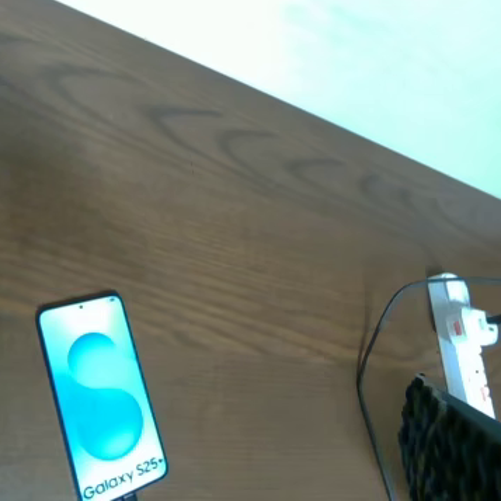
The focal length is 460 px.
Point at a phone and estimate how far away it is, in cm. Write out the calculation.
Pixel: (107, 417)
Edges: (57, 407), (145, 385)
Size in the image = √((145 - 57)² + (407 - 385)²) = 91 px
True size ≈ 7.4 cm
Depth = focal length × true size / size in the image = 460 × 7.4 / 91 = 37.4 cm
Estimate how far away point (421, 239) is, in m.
0.688
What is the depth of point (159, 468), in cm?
37.3
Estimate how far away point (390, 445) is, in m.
0.518
